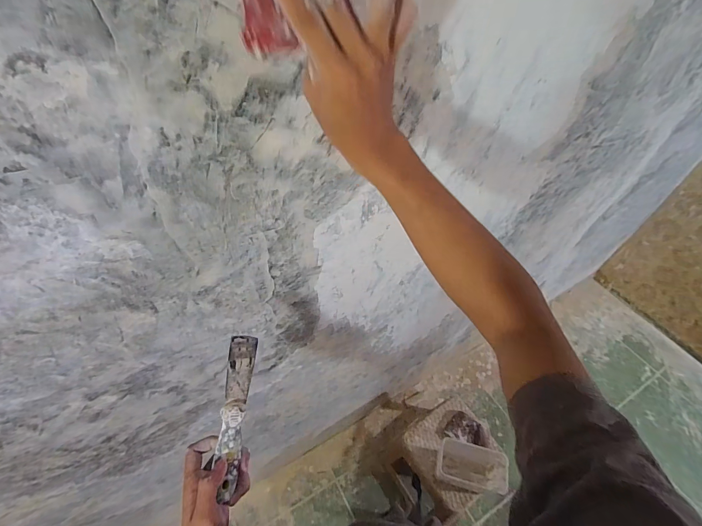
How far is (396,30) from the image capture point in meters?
0.266

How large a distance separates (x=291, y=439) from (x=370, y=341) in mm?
533

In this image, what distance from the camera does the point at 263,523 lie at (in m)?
1.383

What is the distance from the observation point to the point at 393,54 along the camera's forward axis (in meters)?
0.278

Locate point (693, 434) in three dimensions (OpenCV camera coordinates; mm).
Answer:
(1534, 768, 1558)

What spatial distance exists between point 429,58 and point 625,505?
1.432 feet

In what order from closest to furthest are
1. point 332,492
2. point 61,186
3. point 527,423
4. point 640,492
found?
1. point 640,492
2. point 527,423
3. point 61,186
4. point 332,492

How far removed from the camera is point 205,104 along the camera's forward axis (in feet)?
1.038

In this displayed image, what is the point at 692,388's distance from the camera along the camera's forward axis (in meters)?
1.684

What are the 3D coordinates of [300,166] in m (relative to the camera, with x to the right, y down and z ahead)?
(-0.061, -0.116, 0.419)

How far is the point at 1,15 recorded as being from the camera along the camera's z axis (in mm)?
220

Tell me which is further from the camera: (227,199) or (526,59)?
(526,59)

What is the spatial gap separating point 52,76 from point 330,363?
815 mm

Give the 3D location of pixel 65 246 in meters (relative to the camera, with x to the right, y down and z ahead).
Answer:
(-0.283, -0.017, 0.344)

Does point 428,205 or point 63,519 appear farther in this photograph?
point 63,519

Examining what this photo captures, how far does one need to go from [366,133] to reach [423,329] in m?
0.945

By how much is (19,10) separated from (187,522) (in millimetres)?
480

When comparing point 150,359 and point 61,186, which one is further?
point 150,359

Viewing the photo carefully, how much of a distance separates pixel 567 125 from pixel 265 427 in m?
1.067

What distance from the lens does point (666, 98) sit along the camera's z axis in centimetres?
84.0

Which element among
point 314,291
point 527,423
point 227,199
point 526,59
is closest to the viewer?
point 527,423

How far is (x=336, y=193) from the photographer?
1.586 ft

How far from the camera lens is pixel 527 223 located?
94.7cm
